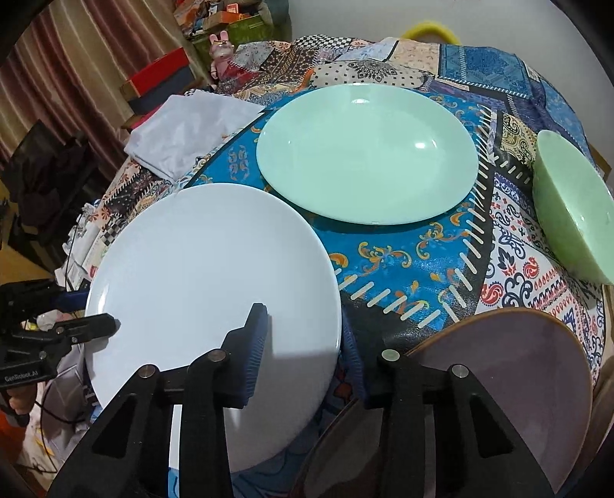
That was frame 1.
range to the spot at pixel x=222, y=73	66 cm
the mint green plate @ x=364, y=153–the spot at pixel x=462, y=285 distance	12 cm
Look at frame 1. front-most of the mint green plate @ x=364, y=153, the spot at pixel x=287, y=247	the spot at pixel x=287, y=247
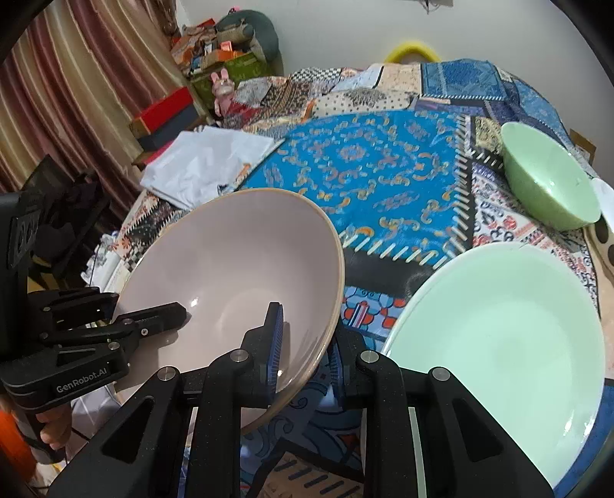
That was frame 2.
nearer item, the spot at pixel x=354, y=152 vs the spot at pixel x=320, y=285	the spot at pixel x=320, y=285
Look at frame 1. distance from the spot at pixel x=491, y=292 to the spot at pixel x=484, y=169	10 cm
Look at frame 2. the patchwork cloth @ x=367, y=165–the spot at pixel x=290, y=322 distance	18 cm
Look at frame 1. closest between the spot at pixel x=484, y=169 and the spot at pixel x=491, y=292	the spot at pixel x=491, y=292
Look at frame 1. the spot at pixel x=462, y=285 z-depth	11 cm
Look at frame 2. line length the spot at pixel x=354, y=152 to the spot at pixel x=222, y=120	86 cm
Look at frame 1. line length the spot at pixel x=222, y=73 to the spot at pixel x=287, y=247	91 cm
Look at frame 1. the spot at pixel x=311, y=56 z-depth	63 cm
